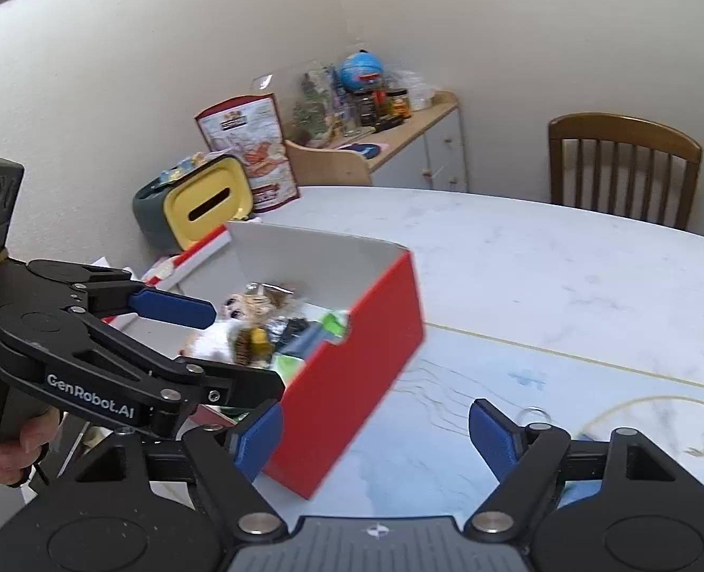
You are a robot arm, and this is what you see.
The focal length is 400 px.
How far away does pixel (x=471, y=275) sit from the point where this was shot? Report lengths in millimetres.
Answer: 457
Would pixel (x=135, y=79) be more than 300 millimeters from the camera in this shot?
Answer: Yes
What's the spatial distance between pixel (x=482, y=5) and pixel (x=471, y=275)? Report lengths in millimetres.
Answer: 910
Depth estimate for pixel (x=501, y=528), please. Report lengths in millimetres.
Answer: 50
